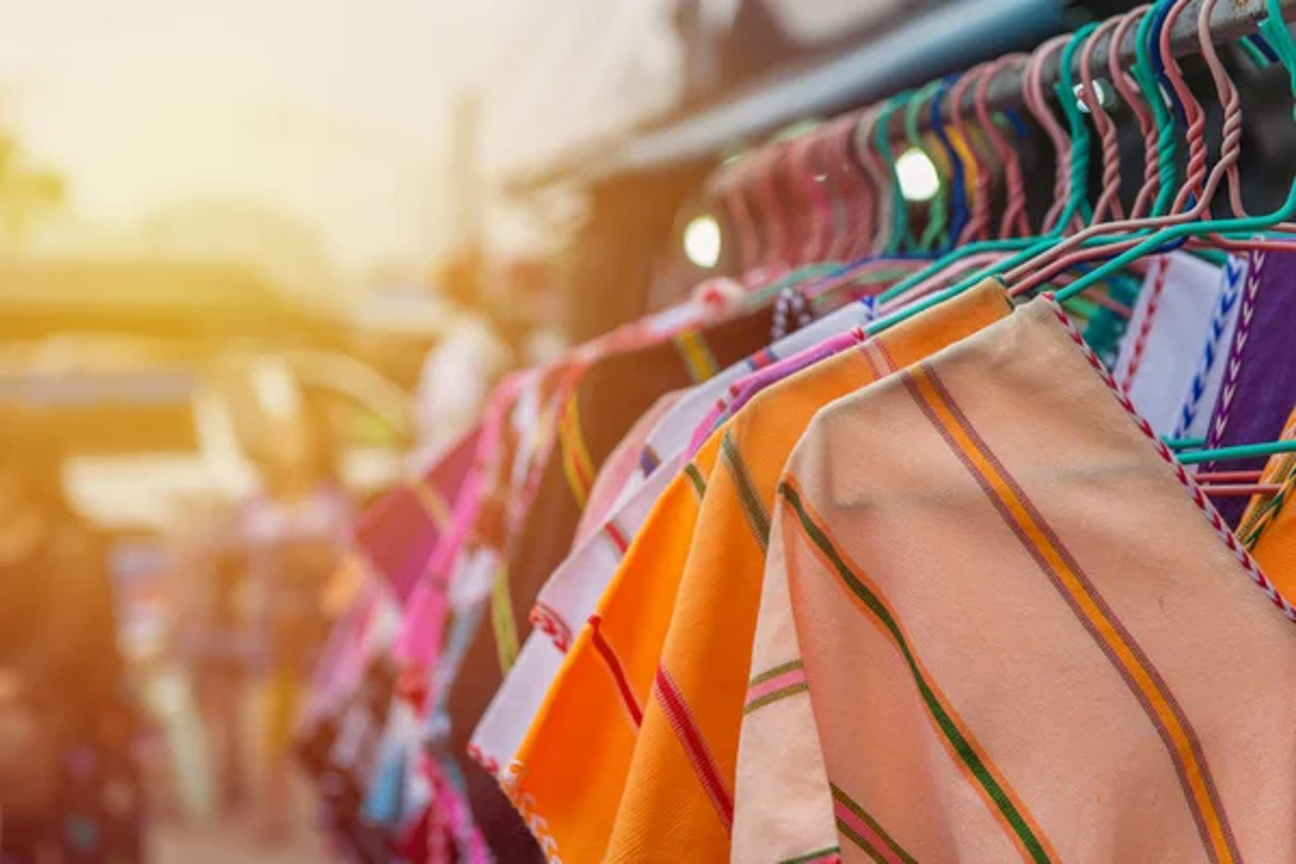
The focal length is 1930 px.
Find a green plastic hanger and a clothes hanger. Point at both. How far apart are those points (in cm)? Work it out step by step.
Green plastic hanger: at (1016, 243), depth: about 110.2 cm
Clothes hanger: at (994, 243), depth: about 110.4 cm
Difference across the image: about 1.2 cm
Depth difference = 110.4 - 110.2 = 0.2 cm
Distance = sqrt(difference across the image^2 + depth difference^2) = sqrt(1.2^2 + 0.2^2) = 1.2 cm
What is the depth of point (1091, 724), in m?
0.900
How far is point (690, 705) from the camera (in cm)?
91.9
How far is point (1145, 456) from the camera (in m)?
0.912
